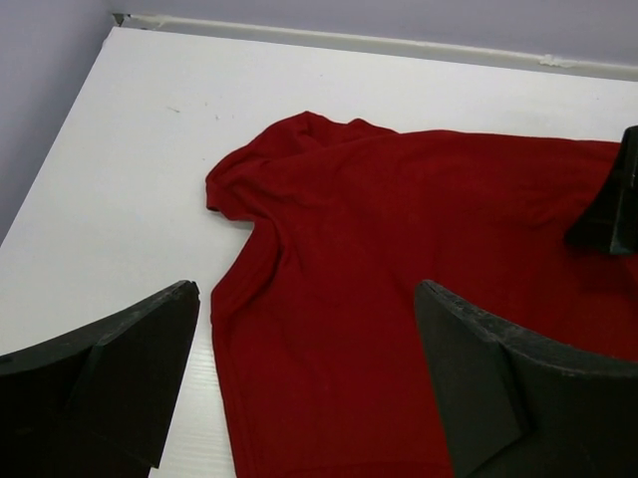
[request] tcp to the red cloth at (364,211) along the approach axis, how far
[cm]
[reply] 19.6
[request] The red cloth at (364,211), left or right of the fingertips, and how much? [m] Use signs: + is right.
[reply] +0.050
